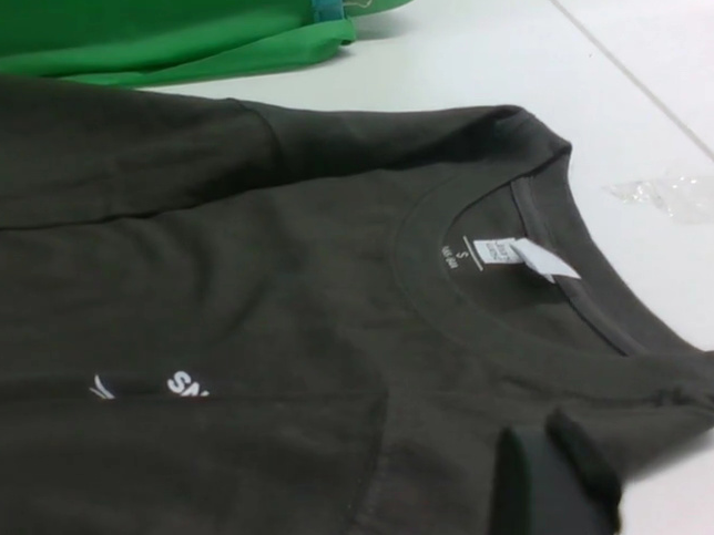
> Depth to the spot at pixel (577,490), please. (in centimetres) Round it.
Around 10 cm.
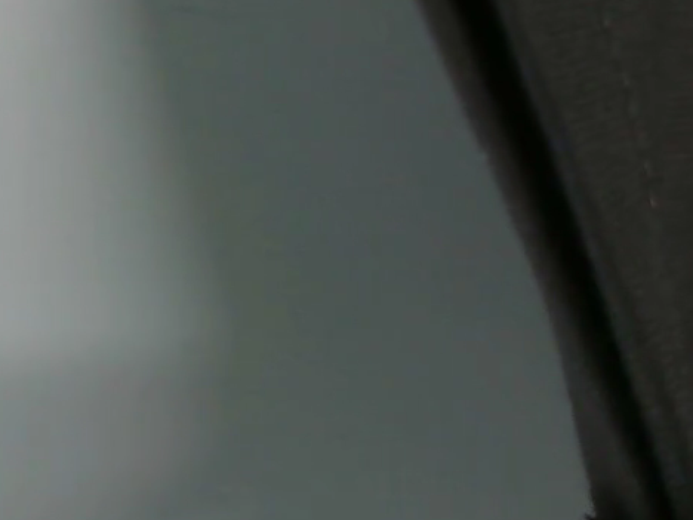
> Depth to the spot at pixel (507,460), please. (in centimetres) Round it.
Around 18 cm.
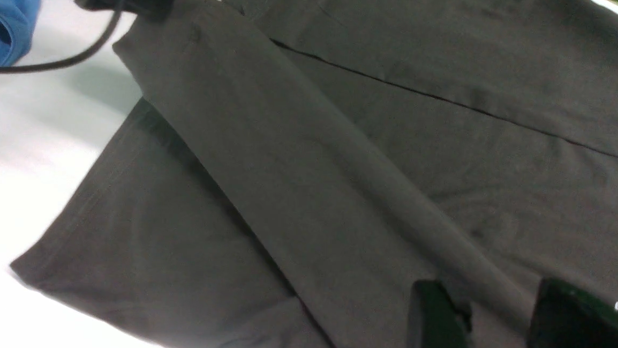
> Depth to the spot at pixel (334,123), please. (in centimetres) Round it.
Around 46 cm.
